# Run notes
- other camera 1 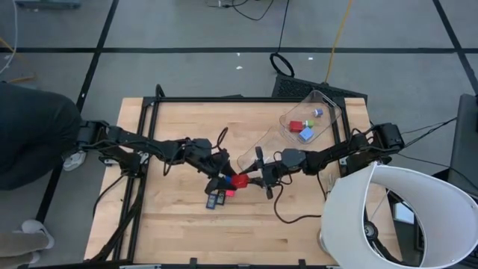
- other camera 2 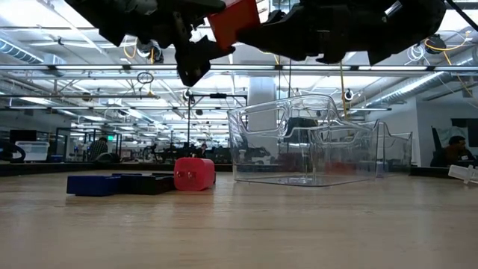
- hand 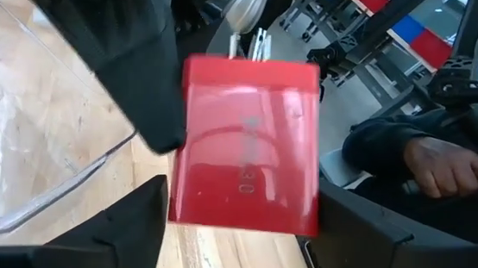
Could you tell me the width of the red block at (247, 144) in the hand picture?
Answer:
about 43 millimeters
